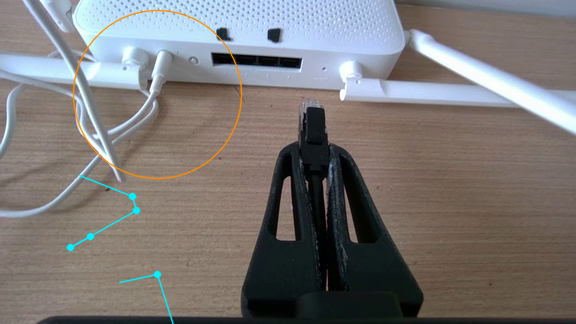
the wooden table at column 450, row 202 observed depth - 0.161 metres
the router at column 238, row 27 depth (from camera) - 0.170 metres
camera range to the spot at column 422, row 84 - 0.175 metres
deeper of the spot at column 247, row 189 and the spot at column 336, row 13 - The spot at column 336, row 13
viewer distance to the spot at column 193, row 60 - 0.174 metres
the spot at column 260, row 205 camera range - 0.154 metres
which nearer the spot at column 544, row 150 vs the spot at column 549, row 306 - The spot at column 549, row 306
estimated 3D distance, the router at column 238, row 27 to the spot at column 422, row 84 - 0.114 metres
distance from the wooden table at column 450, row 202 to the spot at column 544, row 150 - 0.082 metres
